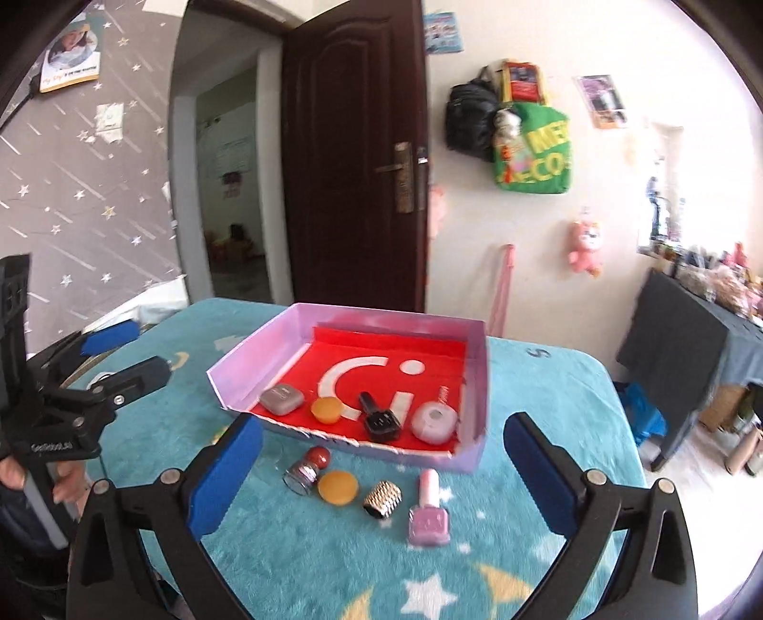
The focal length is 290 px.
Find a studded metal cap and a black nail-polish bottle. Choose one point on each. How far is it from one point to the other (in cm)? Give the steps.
Studded metal cap: at (382, 497), depth ≈ 21.7 cm
Black nail-polish bottle: at (378, 418), depth ≈ 30.8 cm
Offset across the image ≈ 4.6 cm
Depth offset = 30.8 - 21.7 = 9.1 cm
Straight-line distance = √(offset across the image² + depth offset²) = √(4.6² + 9.1²) = 10.2 cm
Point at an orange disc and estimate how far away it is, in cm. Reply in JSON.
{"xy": [327, 410], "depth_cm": 32.0}
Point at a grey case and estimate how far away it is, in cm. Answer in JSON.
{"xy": [283, 398], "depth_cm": 33.0}
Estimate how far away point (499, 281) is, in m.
1.26
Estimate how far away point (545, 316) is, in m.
1.25
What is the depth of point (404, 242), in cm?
103.3
